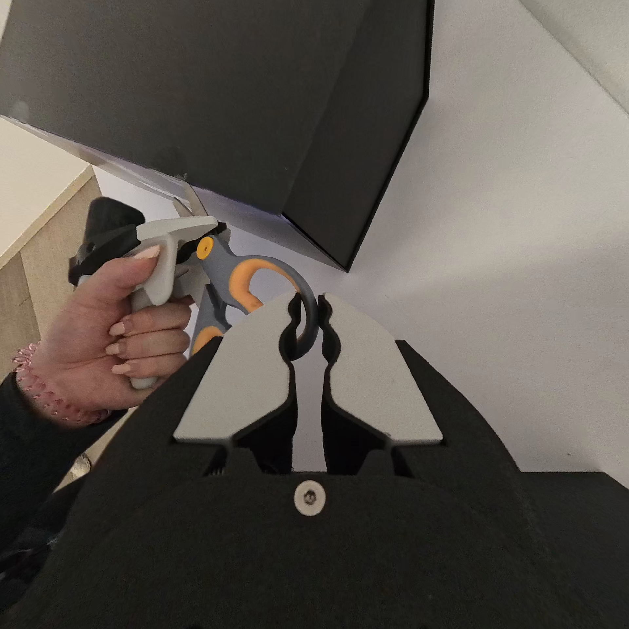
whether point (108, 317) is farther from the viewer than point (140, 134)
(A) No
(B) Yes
A
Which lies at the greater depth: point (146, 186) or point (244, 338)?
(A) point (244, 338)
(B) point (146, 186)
B
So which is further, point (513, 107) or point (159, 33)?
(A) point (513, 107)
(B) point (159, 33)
A
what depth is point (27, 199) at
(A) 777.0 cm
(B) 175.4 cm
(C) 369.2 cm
B
